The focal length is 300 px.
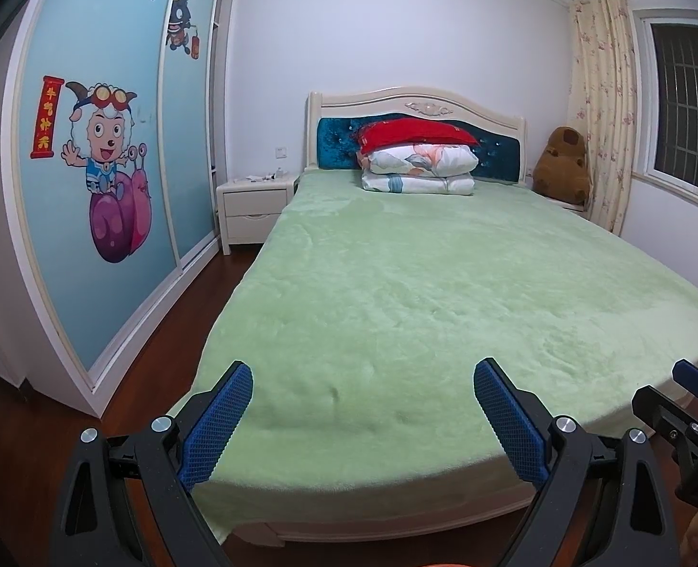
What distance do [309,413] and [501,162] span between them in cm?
235.2

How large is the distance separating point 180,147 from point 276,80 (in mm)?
933

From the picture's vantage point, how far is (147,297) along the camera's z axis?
1170mm

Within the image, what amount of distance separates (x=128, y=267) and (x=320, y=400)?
1.168 metres

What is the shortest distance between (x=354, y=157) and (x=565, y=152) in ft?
5.852

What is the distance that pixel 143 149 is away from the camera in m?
1.012

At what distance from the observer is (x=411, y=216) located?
110.4 centimetres

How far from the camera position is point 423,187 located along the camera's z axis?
1542 millimetres

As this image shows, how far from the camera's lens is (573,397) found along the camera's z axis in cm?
30.0

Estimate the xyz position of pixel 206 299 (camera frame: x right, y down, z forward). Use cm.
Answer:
(-77.5, 8.3, 146.9)

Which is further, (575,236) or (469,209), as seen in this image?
(469,209)

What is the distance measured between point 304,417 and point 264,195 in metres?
1.742

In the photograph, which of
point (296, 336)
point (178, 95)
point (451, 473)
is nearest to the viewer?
point (451, 473)

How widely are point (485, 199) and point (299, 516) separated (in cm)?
166.2

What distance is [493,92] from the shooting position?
70.53 inches

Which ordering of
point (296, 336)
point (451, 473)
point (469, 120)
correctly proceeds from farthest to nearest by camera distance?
1. point (469, 120)
2. point (296, 336)
3. point (451, 473)

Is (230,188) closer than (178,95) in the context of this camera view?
No

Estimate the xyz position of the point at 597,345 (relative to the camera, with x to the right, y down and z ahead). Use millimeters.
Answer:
(444, 112, 379)

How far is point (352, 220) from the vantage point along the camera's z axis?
39.90 inches

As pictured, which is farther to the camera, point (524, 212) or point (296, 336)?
point (524, 212)

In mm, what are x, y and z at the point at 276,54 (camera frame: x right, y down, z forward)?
(-572, -1711, 1662)

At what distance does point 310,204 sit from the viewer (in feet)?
3.988

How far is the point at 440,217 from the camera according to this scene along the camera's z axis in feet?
3.681
